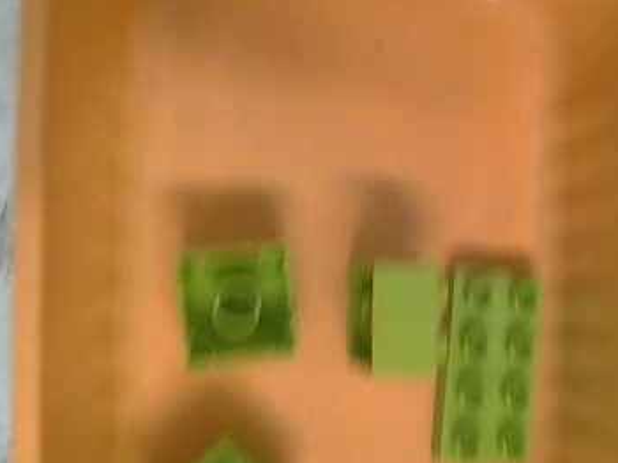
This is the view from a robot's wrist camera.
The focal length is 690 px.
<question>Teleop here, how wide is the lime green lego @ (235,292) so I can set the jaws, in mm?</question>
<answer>Approximately 32mm.</answer>
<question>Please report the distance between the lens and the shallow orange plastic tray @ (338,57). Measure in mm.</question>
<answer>Approximately 220mm.</answer>
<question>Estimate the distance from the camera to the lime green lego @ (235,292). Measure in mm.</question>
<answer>Approximately 197mm.</answer>
